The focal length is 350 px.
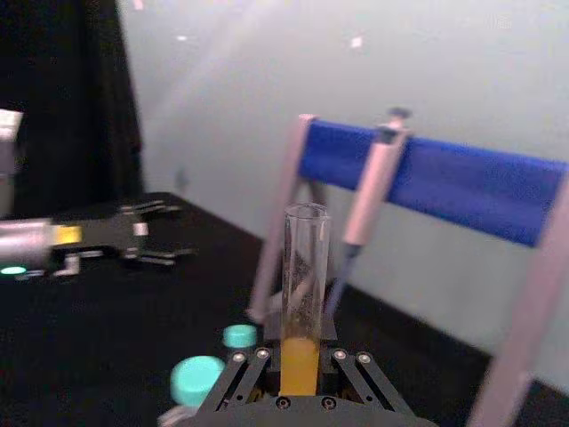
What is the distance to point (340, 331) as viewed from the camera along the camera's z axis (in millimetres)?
470

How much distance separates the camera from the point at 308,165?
42.2cm

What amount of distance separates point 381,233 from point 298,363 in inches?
15.62

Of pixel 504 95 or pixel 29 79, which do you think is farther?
pixel 29 79

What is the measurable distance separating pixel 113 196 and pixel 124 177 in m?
0.07

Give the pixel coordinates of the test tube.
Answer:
(304, 276)

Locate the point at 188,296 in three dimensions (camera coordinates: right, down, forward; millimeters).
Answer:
(-140, 124, 523)

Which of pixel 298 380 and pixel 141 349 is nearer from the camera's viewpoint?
pixel 298 380

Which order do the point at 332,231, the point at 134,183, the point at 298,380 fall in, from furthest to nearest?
the point at 134,183 → the point at 332,231 → the point at 298,380

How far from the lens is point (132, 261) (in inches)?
15.69

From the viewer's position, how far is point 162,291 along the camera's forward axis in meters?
0.53

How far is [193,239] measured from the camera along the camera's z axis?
69.3 cm

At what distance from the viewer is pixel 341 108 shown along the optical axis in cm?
51.0

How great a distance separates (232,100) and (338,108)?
25.1cm

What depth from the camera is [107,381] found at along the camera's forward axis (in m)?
0.37

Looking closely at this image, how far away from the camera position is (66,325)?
0.45m

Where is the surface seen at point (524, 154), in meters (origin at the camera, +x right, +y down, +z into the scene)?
(0.255, -0.063, 0.365)

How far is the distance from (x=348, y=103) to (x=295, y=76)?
0.11m
